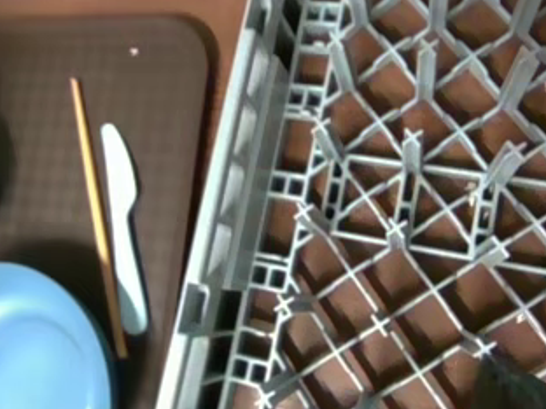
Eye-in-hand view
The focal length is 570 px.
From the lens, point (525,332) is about 37.1 centimeters away.
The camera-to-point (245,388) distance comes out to 40.7 centimeters.
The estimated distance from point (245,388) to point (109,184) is 19.6 centimeters.
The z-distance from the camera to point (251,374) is 40.0 centimeters.
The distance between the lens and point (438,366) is 38.1 centimeters.
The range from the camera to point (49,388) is 44.2 centimeters.
